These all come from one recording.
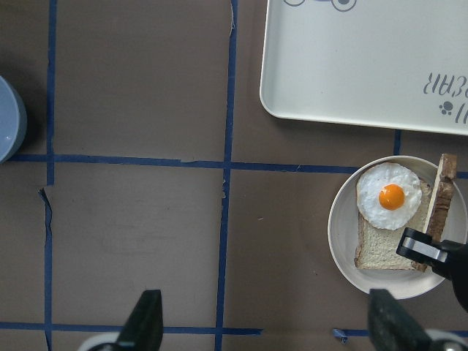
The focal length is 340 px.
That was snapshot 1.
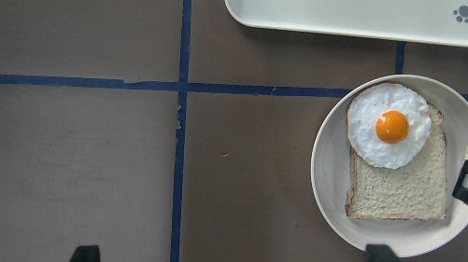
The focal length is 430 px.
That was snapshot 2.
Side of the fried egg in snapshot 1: right.
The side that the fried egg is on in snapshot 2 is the right.
